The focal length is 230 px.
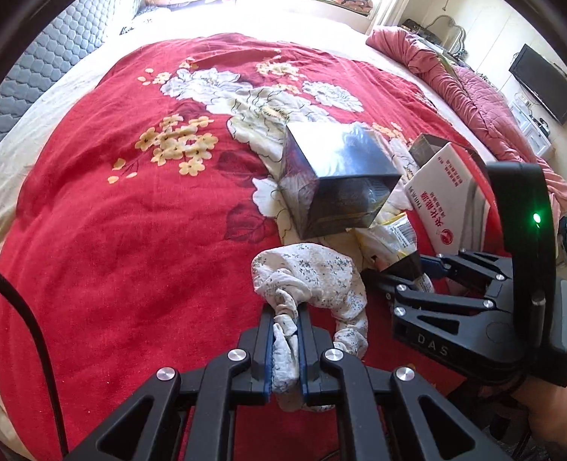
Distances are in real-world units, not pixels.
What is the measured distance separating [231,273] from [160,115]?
0.722 feet

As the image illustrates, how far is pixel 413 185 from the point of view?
0.767 ft

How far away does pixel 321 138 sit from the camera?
0.565ft

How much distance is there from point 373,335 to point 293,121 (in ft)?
0.838

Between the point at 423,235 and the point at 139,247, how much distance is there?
0.275m

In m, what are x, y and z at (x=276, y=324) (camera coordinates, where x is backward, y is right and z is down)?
(-0.098, -0.003, 0.042)

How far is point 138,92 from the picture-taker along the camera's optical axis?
252mm

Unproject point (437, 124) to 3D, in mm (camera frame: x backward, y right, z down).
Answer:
(-408, 353, -256)

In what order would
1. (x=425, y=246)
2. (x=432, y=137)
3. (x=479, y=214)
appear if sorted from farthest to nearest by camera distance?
(x=432, y=137) > (x=425, y=246) > (x=479, y=214)

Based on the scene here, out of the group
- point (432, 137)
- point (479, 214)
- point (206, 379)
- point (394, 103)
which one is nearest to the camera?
point (206, 379)

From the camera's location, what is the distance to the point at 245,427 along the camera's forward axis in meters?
0.108

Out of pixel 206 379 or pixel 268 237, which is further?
pixel 268 237

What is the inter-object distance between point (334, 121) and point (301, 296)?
262 mm

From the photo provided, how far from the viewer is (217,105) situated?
0.872ft

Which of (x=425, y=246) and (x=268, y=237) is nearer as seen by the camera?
(x=268, y=237)

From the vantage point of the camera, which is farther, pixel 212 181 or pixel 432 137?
pixel 432 137

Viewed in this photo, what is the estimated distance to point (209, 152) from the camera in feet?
0.707

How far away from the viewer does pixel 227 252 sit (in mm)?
168

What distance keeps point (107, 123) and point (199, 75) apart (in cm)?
18.8

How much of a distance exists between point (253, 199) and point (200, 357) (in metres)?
0.134

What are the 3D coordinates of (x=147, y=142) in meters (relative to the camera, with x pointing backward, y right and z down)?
(-0.207, -0.146, -0.098)

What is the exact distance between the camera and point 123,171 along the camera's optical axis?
187 mm

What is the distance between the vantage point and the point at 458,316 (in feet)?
0.303
